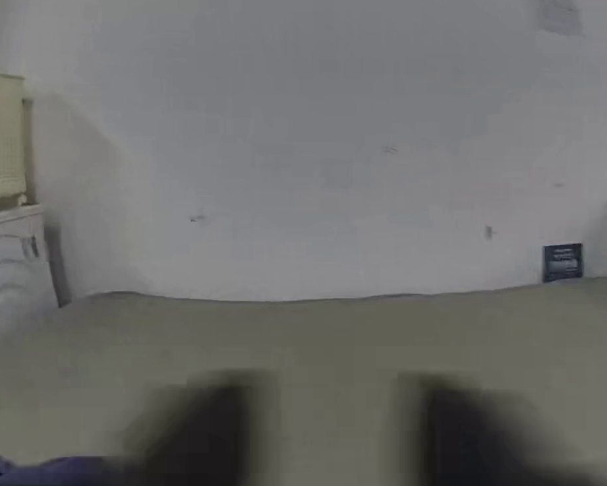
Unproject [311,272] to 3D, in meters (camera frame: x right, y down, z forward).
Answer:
(0.025, 0.094, 1.210)

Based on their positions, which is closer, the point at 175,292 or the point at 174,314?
the point at 174,314

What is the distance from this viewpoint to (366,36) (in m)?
1.05

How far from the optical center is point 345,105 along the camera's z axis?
110.5cm

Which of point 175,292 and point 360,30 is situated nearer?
point 360,30

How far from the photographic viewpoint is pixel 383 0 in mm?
1019

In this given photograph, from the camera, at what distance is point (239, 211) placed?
120.2 cm

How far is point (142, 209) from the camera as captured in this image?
123.8cm

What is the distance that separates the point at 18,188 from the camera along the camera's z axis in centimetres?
114.3

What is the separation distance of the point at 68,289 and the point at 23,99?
81.4 cm

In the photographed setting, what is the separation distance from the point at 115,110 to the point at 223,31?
477 millimetres

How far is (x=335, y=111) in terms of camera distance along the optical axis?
111.2cm

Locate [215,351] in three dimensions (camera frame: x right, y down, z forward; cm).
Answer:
(-20.4, 25.0, 83.0)

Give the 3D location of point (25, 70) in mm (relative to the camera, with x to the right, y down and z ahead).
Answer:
(-1189, -692, 1185)

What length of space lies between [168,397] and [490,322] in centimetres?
75.9

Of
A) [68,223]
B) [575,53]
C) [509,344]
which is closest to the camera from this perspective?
[509,344]

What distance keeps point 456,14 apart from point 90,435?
1.45m

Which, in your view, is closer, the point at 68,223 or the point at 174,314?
the point at 174,314

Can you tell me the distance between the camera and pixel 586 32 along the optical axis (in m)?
0.95

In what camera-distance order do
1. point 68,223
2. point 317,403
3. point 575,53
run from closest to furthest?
point 317,403 → point 575,53 → point 68,223

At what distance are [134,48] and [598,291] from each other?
5.759 ft

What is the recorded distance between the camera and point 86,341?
85.3cm

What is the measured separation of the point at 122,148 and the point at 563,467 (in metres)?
1.45
